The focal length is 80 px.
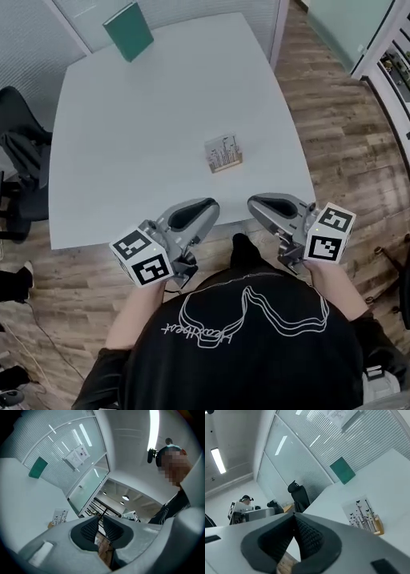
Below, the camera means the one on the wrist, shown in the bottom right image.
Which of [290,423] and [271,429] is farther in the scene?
[271,429]

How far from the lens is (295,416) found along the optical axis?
36.40 inches

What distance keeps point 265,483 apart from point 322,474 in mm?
2513

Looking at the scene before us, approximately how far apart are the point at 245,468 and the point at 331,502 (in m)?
4.19

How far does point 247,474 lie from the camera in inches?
129.13

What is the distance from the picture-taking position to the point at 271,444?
5.195ft

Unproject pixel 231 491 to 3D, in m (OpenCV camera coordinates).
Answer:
(-3.515, 0.149, 2.964)

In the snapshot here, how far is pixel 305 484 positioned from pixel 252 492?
3.14 m

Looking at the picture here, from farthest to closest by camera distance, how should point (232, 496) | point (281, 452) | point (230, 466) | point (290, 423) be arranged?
point (232, 496) → point (230, 466) → point (281, 452) → point (290, 423)

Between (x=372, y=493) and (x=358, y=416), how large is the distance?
2.645 ft

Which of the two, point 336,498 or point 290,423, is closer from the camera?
point 336,498

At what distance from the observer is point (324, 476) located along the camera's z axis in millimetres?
1261

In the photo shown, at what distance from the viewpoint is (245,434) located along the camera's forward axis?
77.30 inches

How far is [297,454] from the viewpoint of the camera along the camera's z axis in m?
1.33

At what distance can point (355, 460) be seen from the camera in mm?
890

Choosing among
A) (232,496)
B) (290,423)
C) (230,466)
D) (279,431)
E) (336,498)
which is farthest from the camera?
(232,496)

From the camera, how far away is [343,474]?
2.766 ft

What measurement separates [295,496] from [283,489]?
2.814ft

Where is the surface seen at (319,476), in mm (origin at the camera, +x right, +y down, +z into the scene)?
(193, -252, 1324)

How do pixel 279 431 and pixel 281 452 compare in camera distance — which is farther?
pixel 281 452

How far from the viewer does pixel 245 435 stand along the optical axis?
2018 mm

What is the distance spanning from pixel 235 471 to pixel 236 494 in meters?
1.09

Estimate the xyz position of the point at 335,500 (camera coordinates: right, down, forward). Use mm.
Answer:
(243, 81, 736)
